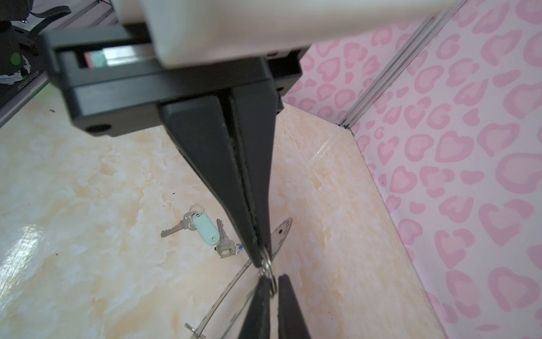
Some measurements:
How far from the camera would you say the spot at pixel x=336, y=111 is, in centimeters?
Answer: The spot at pixel x=336, y=111 sits about 76.4 cm away.
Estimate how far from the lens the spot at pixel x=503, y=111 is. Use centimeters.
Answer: Around 40.8 cm.
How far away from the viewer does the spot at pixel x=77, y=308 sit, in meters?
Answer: It's about 0.199 m away.
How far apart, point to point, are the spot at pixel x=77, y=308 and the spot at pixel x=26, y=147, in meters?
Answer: Estimated: 0.193 m.
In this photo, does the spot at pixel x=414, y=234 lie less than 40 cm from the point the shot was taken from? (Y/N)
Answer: N
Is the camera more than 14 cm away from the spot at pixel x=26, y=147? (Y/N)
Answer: Y
